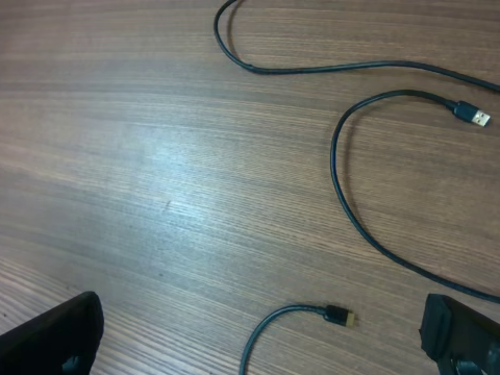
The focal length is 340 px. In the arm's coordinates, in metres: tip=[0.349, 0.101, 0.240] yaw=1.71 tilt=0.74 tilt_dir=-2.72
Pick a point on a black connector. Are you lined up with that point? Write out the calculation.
Black connector: pixel (466, 110)
Going straight down, the gripper lands at: (332, 291)
Offset right in the picture ≈ 0.140 m
Offset up in the picture ≈ 0.171 m
Picture right, in the arm's axes = (cos(yaw), sin(yaw)) = (cos(1.71), sin(1.71)) = (-0.139, 0.990)
Picture up, in the arm's axes = (-sin(yaw), cos(yaw)) = (-0.990, -0.139)
Move = offset right * picture right + offset up * picture up = 0.140 * (-0.139, 0.990) + 0.171 * (-0.990, -0.139) = (-0.189, 0.115) m
New position = tip + move = (0.349, 0.101) + (-0.189, 0.115) = (0.160, 0.216) m
Distance to move = sqrt((-0.189)^2 + 0.115^2) = 0.221 m
Lined up (within 0.02 m)? 0.221 >= 0.02, so no
